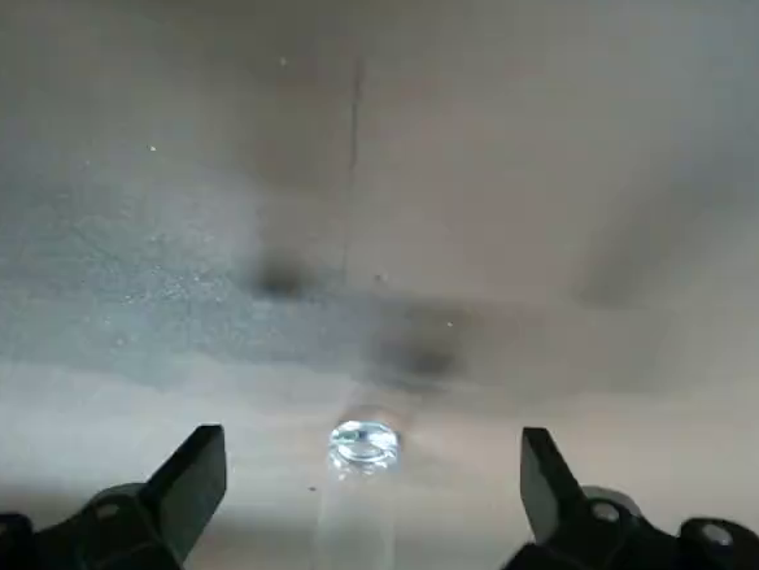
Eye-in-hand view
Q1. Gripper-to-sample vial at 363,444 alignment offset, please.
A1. Translate 0.8cm left and 2.4cm down.

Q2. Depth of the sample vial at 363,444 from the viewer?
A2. 20.0cm from the camera.

